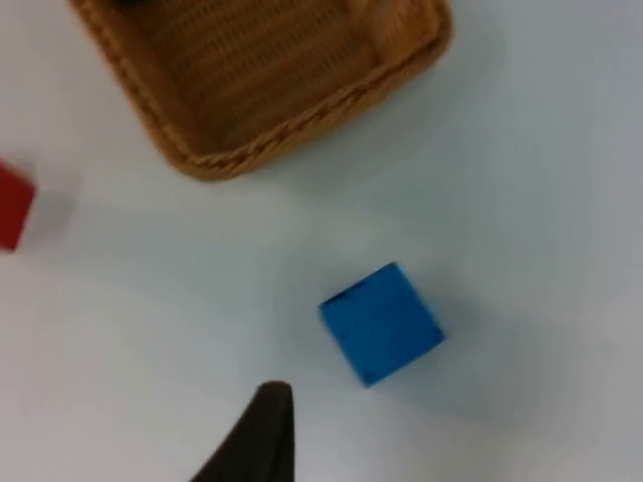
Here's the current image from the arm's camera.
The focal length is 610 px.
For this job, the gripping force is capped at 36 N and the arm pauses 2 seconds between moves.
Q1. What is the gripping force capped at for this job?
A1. The gripping force is capped at 36 N.

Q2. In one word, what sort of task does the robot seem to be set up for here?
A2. Pick-and-place

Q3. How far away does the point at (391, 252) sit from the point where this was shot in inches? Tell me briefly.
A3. 15.1 inches, roughly.

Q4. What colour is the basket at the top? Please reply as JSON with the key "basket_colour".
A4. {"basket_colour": "brown"}

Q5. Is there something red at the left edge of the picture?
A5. Yes, there is.

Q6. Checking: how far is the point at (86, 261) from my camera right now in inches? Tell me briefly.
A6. Around 15.3 inches.

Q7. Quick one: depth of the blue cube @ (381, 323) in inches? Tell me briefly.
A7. Approximately 12.7 inches.

